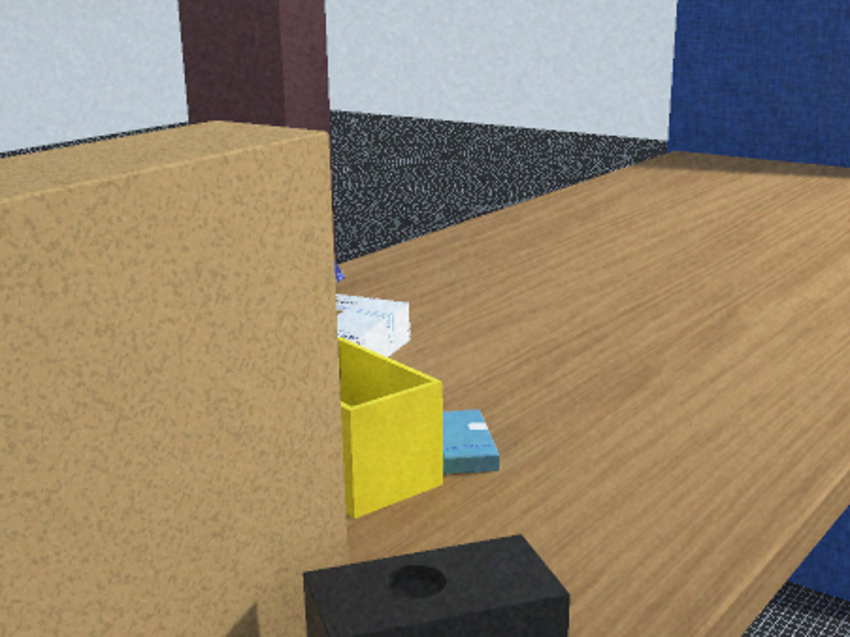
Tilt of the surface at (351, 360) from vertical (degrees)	0
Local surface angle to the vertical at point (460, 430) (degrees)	90
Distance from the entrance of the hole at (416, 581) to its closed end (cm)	0.5
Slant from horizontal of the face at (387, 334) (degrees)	90
